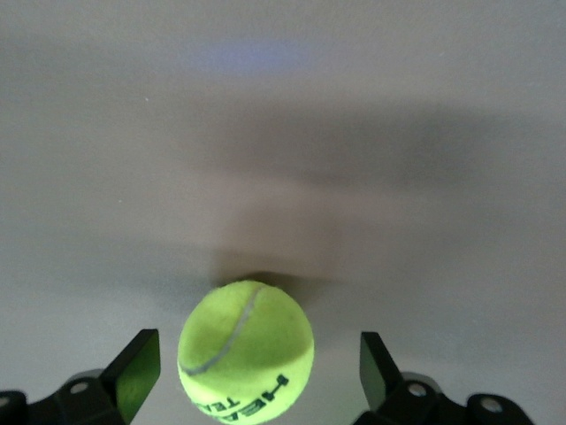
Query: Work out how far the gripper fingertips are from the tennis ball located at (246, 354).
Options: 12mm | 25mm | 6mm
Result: 25mm
